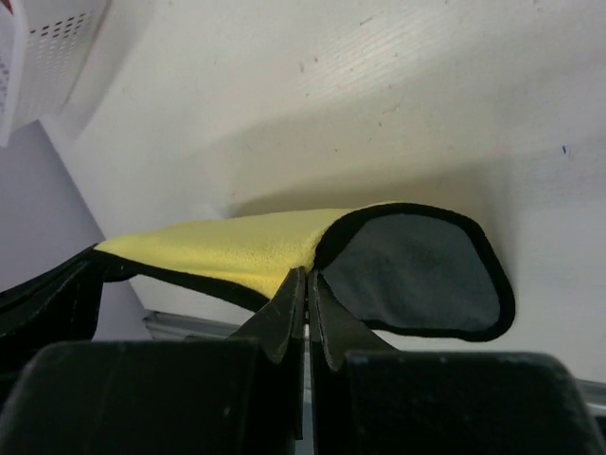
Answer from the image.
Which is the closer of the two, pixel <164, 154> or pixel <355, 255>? pixel <355, 255>
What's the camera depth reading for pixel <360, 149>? 282 mm
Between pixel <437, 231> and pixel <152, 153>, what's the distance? 380 mm
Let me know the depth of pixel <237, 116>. 350 mm
